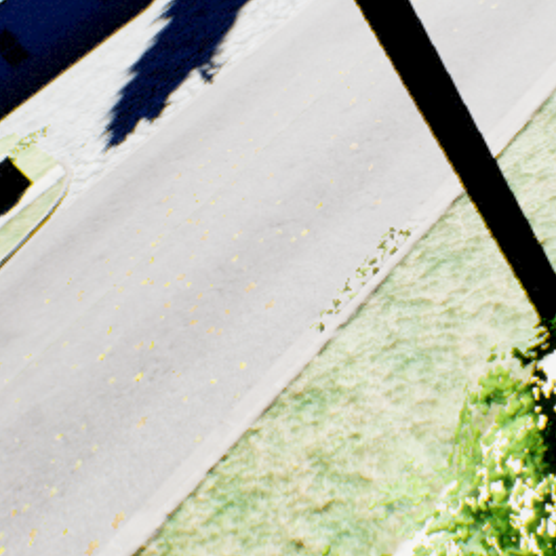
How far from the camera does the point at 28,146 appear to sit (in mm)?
20551

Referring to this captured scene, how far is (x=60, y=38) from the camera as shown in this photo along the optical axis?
97.2ft

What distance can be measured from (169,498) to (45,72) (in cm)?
2758

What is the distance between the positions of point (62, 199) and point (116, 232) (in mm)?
3690

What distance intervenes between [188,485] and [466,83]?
18.7 feet

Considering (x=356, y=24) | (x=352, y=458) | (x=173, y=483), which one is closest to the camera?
(x=352, y=458)

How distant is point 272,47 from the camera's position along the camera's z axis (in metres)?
14.1

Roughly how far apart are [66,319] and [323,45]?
6.67 metres

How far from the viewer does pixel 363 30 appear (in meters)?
11.7

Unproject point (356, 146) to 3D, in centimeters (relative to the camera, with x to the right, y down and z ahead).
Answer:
(106, -178, 877)

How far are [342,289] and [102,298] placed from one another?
4.38 metres

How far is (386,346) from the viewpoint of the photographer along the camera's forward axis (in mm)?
5805

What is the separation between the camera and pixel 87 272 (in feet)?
35.9

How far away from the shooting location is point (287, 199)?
8.87m

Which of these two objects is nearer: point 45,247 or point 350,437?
point 350,437

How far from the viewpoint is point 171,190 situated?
1139cm

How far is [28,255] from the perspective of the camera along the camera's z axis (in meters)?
13.1

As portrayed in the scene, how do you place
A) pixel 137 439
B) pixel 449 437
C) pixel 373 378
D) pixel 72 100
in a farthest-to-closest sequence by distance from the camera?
pixel 72 100 → pixel 137 439 → pixel 373 378 → pixel 449 437

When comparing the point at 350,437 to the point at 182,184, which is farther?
the point at 182,184

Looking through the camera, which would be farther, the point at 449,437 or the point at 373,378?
the point at 373,378

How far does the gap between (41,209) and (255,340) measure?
904cm

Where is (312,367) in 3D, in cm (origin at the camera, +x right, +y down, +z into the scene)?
(33, 75, 618)

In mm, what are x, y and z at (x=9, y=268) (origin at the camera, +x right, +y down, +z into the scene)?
(-4967, -293, 13258)
